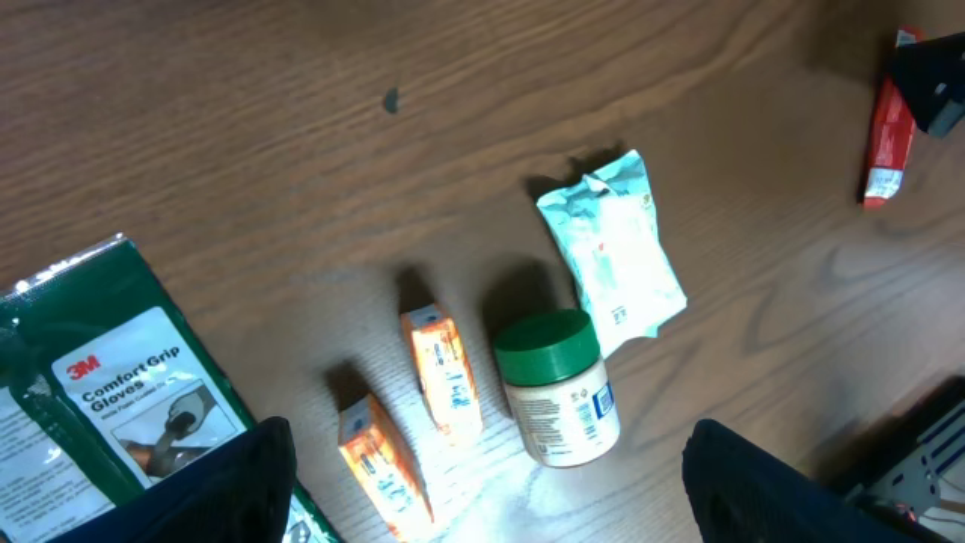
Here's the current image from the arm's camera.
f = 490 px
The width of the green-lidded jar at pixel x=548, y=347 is 2.4in.
